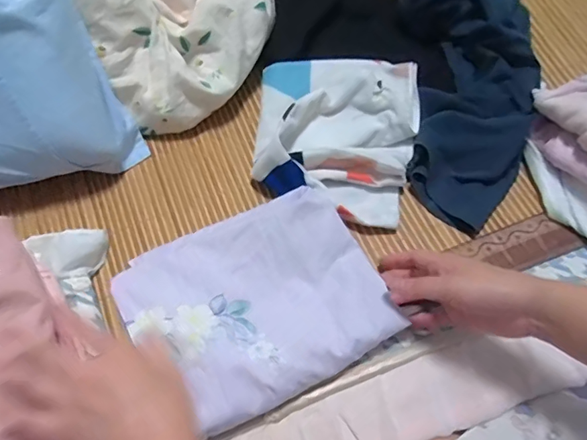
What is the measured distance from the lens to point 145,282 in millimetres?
486

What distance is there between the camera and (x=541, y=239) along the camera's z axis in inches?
21.72

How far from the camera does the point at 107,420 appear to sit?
0.304 metres

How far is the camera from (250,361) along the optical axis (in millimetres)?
446

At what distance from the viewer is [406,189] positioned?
58.9 cm

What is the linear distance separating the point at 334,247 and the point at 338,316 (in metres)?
0.078

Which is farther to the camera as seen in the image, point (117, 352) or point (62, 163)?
point (62, 163)

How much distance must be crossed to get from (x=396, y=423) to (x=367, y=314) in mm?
111

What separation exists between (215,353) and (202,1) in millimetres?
426

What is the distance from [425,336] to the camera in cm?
49.4

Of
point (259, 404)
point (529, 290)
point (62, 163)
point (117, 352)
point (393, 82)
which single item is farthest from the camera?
point (393, 82)

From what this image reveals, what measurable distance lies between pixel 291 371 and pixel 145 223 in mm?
254

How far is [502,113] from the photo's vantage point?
22.58 inches

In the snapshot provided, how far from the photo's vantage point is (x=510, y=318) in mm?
411

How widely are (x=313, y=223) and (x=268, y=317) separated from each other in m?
0.116

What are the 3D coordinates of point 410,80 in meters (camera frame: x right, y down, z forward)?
(0.144, -0.173, 0.609)

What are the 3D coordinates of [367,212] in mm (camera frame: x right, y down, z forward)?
(86, -7, 562)

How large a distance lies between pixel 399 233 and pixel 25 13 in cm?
45.9

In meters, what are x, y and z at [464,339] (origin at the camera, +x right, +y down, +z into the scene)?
(0.175, 0.124, 0.491)

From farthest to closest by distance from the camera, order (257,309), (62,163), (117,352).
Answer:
(62,163)
(257,309)
(117,352)

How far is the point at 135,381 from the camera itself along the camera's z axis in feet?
1.077
